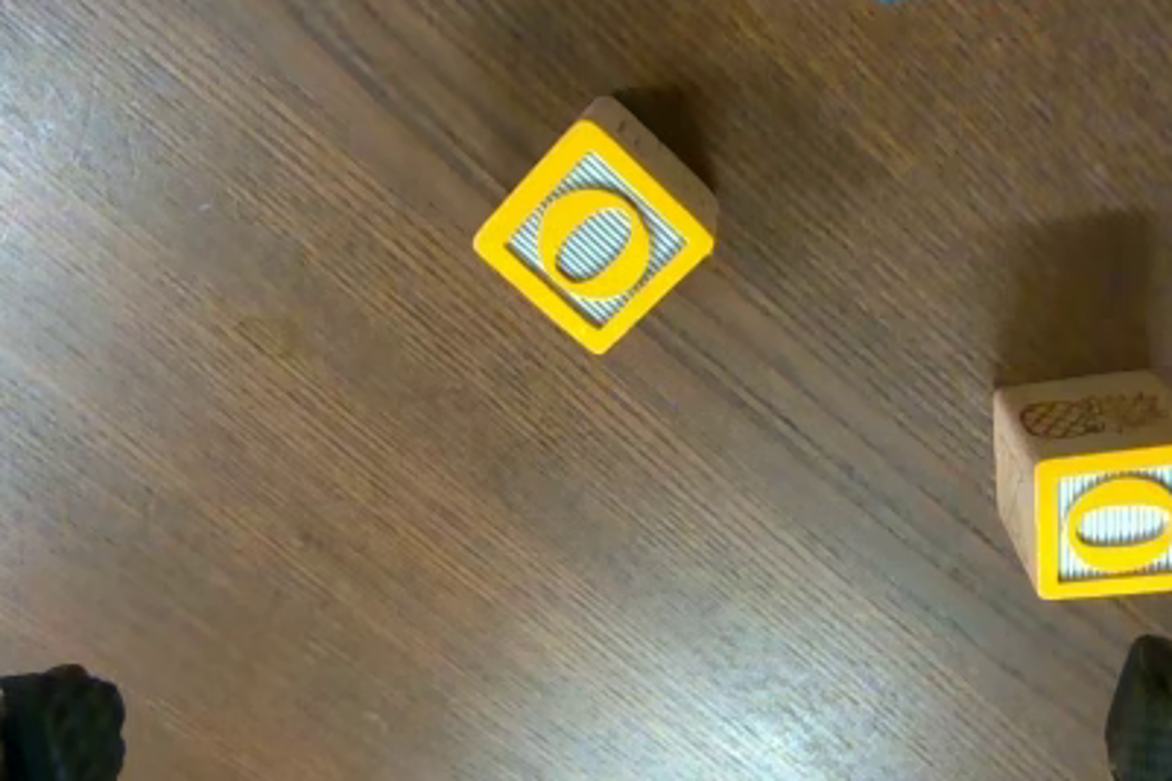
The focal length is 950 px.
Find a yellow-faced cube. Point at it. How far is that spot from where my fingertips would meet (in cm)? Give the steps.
Where the fingertips would meet: at (575, 715), depth ≈ 9.5 cm
Yellow-faced cube: at (594, 235), depth ≈ 15.9 cm
Ahead = object depth - fingertip depth = 15.9 - 9.5 = 6.4 cm
Right of the fingertips ≈ 0.3 cm
Down from the fingertips ≈ -5.8 cm
Straight-line distance = sqrt(ahead^2 + right^2 + down^2) = sqrt(6.4^2 + 0.3^2 + (-5.8)^2) = 8.6 cm
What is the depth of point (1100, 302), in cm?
18.2
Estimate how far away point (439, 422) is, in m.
0.213
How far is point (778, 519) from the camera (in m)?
0.211
